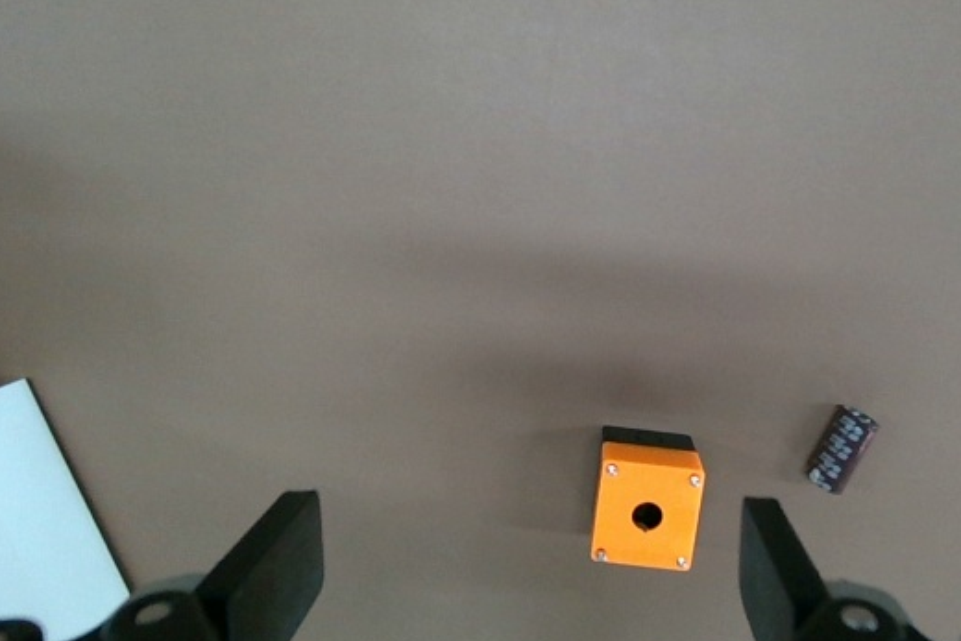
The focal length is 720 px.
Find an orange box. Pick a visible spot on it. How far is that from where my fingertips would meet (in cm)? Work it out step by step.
Where the fingertips would meet: at (537, 514), depth: about 16.4 cm
Orange box: at (651, 481), depth: about 50.5 cm
Ahead = object depth - fingertip depth = 50.5 - 16.4 = 34.1 cm
Right of the fingertips: about 5.8 cm
Down from the fingertips: about 10.1 cm
Total distance = sqrt(ahead^2 + right^2 + down^2) = sqrt(34.1^2 + 5.8^2 + 10.1^2) = 36.0 cm
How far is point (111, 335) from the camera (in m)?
0.549
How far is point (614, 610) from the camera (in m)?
0.584
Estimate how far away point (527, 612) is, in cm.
58.4
